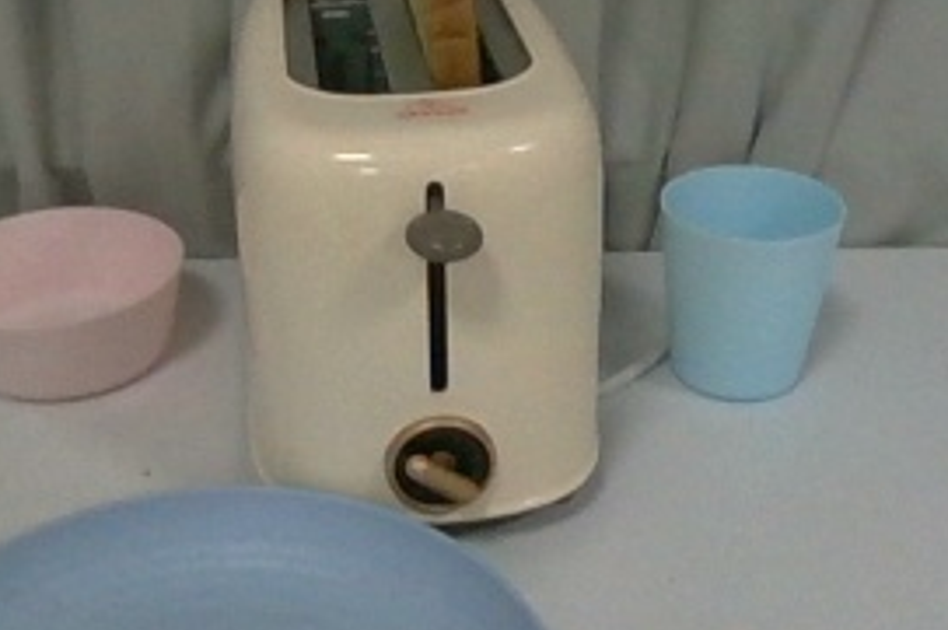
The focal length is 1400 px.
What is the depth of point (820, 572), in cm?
50.5
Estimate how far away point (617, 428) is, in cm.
58.5
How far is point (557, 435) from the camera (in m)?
0.505
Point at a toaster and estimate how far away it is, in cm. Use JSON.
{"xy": [418, 218], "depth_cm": 44.4}
